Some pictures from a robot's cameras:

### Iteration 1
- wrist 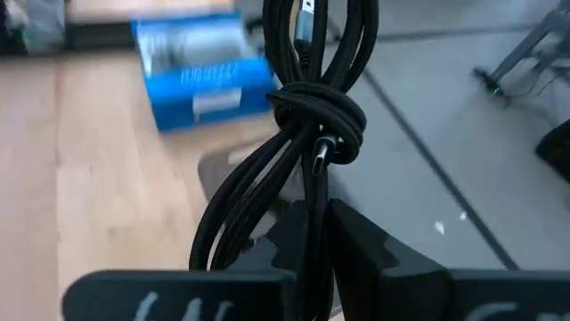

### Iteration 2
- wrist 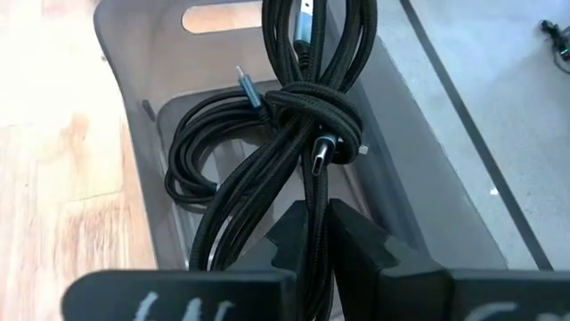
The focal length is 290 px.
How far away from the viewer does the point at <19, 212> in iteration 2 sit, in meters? 0.16
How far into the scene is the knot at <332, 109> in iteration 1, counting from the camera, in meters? 0.10
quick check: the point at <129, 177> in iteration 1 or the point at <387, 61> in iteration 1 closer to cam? point at <129, 177> in iteration 1
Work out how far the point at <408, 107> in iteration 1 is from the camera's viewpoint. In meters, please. 1.93
